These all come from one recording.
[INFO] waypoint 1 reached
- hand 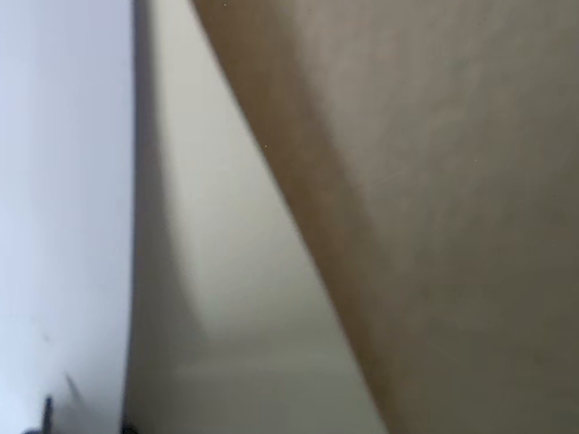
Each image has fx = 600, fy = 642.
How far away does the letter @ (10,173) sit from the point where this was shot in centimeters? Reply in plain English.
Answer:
The letter @ (10,173) has a depth from the camera of 8 cm.
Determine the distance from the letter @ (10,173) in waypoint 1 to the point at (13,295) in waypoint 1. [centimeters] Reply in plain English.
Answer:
The Euclidean distance from the letter @ (10,173) in waypoint 1 to the point at (13,295) in waypoint 1 measures 2 cm.
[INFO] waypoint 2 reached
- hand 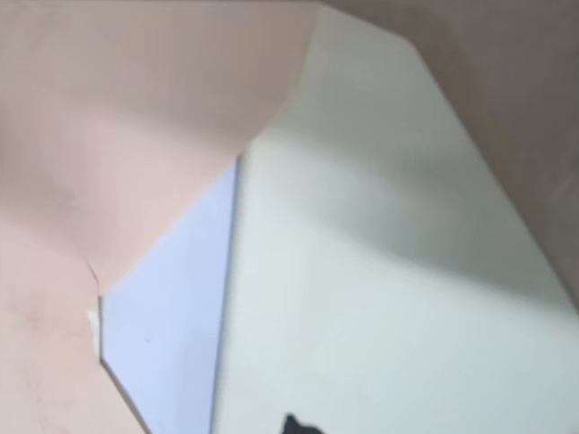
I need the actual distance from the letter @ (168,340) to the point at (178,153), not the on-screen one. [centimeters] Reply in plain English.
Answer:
The vector from the letter @ (168,340) to the point at (178,153) has a length of 5 cm.
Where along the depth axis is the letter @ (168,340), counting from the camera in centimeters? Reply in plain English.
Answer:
The image puts the letter @ (168,340) at a depth of 16 cm.
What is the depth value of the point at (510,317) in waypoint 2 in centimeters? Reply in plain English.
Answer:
The point at (510,317) in waypoint 2 has a depth from the camera of 14 cm.
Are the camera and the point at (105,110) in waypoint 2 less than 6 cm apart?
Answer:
no
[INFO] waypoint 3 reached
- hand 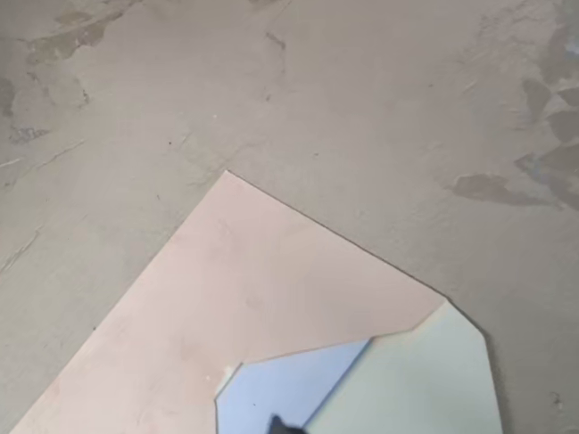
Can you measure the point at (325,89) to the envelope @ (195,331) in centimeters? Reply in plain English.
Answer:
The envelope @ (195,331) lies at a distance from the point at (325,89) of about 14 cm.
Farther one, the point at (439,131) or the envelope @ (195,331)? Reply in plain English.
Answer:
As for the point at (439,131) and the envelope @ (195,331), the farther away is the point at (439,131).
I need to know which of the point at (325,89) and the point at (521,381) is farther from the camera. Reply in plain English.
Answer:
Of the point at (325,89) and the point at (521,381), the camera is farther from the point at (325,89).
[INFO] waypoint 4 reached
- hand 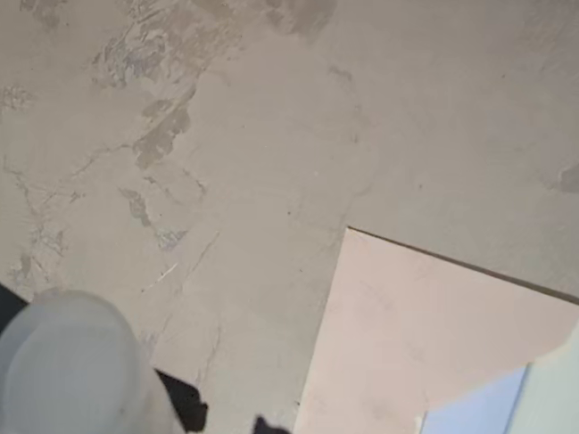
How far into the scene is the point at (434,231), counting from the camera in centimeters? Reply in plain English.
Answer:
From the look of it, the point at (434,231) is 37 cm from the camera.
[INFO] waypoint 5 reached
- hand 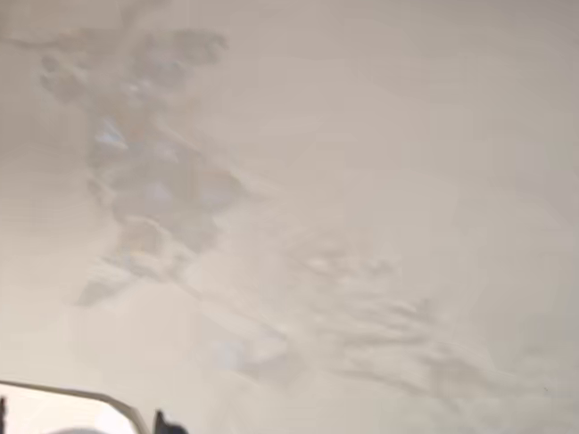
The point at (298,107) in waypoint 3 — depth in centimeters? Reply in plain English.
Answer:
The camera sees the point at (298,107) in waypoint 3 at a depth of 34 cm.
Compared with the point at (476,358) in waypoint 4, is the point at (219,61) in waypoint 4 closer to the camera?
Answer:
no
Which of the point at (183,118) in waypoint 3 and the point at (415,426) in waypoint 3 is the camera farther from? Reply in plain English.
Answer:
Out of the point at (183,118) in waypoint 3 and the point at (415,426) in waypoint 3, the one further from the camera is the point at (183,118) in waypoint 3.
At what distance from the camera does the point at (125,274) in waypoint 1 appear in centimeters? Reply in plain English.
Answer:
The point at (125,274) in waypoint 1 lies at roughly 8 cm from the camera.
